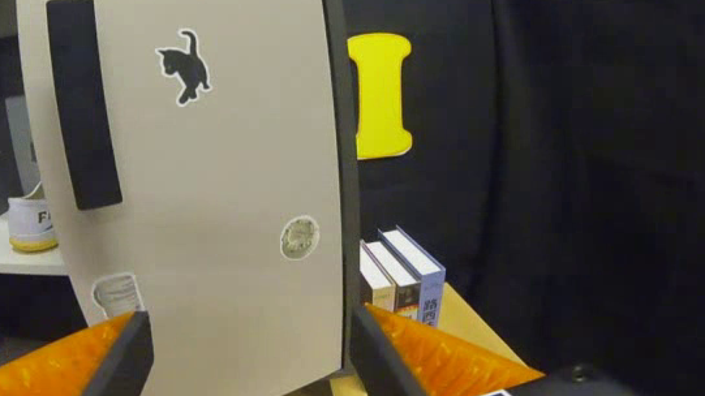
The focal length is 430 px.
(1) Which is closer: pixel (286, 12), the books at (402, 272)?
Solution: I'd say pixel (286, 12).
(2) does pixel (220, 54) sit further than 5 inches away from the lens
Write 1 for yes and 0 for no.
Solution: 1
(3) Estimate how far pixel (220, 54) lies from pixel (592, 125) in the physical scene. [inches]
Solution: roughly 32.5 inches
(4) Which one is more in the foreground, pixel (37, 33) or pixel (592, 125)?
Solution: Pixel (37, 33) is nearer the lens.
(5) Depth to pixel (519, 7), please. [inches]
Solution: 34.9 inches.
